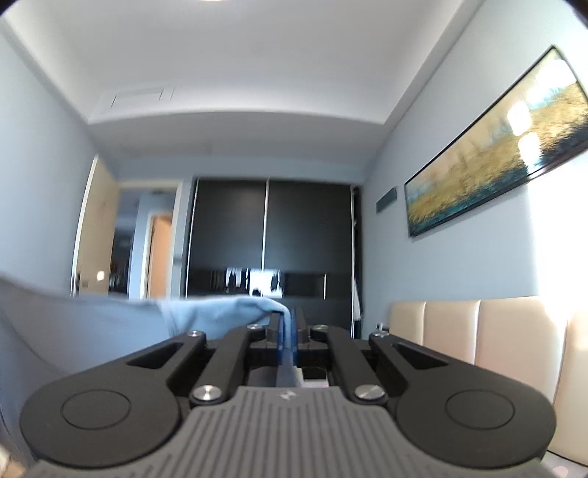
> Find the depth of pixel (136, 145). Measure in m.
2.37 meters.
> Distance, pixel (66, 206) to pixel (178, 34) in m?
1.59 meters.
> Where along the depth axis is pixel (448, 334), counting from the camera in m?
1.18 meters.
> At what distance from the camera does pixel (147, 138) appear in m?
2.27 meters.
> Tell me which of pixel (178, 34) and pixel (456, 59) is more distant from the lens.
Pixel (178, 34).
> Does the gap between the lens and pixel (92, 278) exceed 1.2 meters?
Yep.
